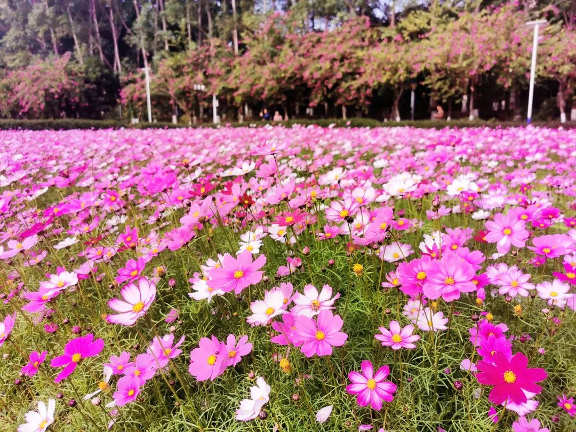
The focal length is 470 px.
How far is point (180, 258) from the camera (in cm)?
74.2
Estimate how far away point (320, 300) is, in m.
0.57
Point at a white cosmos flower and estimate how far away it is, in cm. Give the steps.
Pixel: (254, 401)
Endpoints: (240, 421), (265, 381)
Apparent size = sqrt((265 - 240)^2 + (421 - 381)^2) = 47 px
True size: about 5.5 cm
Distance = focal length * true size / apparent size = 470 * 5.5 / 47 = 55.0 cm
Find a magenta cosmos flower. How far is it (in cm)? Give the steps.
Pixel: (510, 378)
Endpoints: (476, 374), (544, 379)
Apparent size = sqrt((544 - 476)^2 + (379 - 374)^2) = 68 px
True size: about 7.5 cm
Distance = focal length * true size / apparent size = 470 * 7.5 / 68 = 51.8 cm
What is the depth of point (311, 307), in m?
0.56
